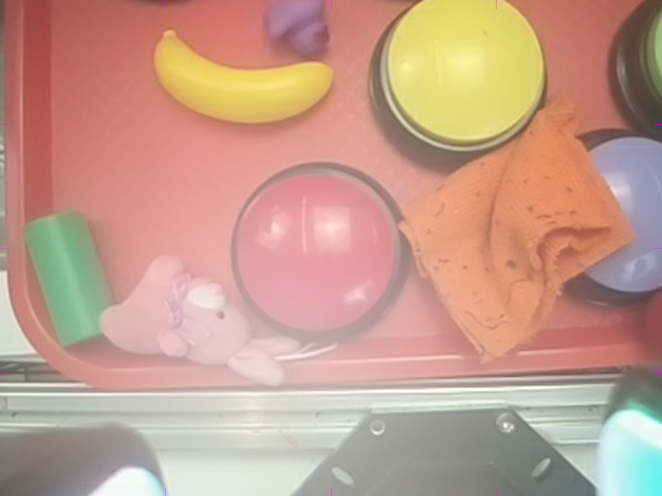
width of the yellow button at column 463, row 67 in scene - 3 in
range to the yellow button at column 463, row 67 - 10 in
